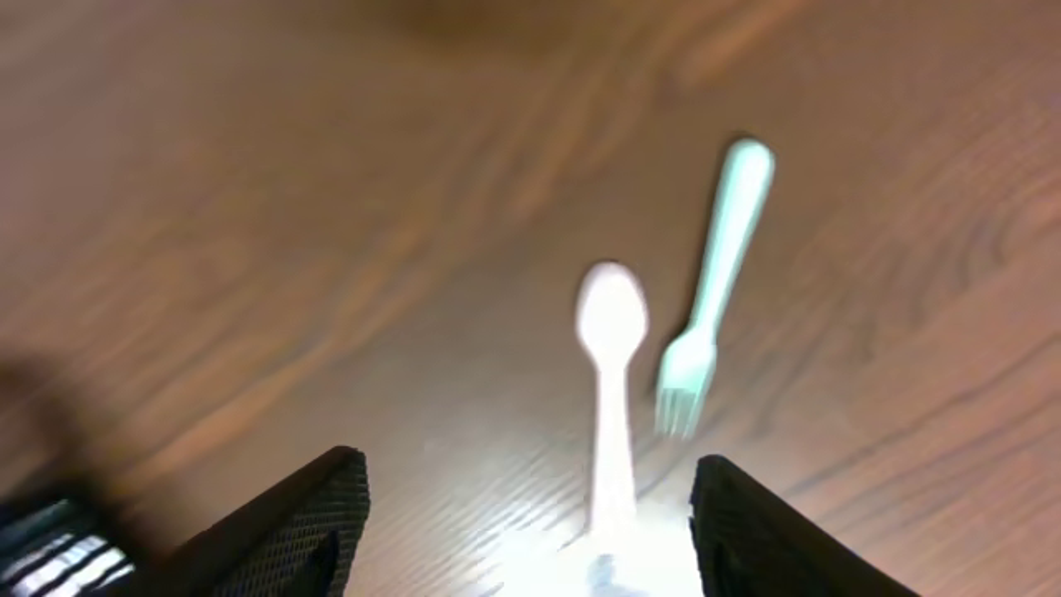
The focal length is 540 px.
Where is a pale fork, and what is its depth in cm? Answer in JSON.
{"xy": [712, 284], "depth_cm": 28.6}
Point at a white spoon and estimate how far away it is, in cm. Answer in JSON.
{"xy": [610, 382], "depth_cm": 29.6}
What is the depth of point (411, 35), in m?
0.281
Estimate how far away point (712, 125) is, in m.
0.283
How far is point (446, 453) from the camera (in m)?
0.301
